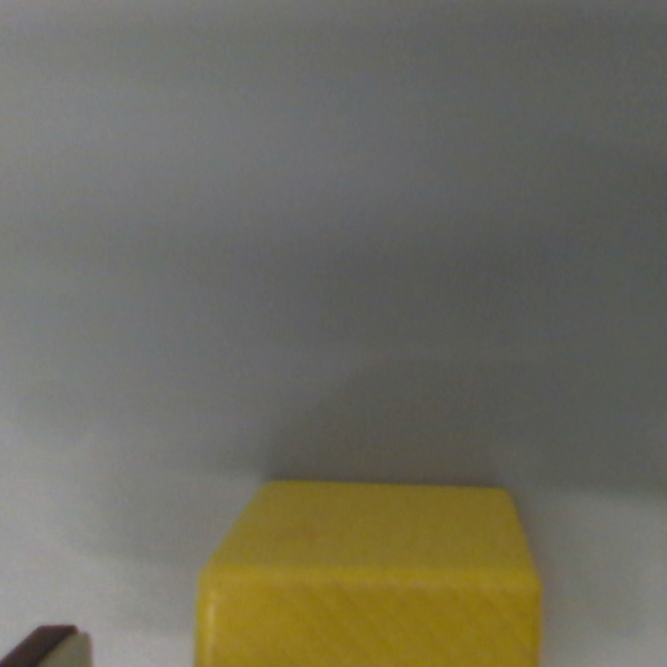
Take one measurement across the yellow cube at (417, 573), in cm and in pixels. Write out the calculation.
Real size ≈ 4.2 cm
Opposite edges: (201, 573), (535, 573)
Apparent size = 535 − 201 = 334 px
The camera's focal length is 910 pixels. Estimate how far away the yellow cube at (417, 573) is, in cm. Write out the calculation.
Distance = focal length × real size ÷ apparent size = 910 × 4.2 ÷ 334 = 11.4 cm
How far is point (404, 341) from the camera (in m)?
0.152
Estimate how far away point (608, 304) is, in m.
0.150
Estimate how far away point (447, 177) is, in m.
0.149
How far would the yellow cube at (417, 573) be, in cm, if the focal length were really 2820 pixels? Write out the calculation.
Distance = focal length × real size ÷ apparent size = 2820 × 4.2 ÷ 334 = 35.5 cm
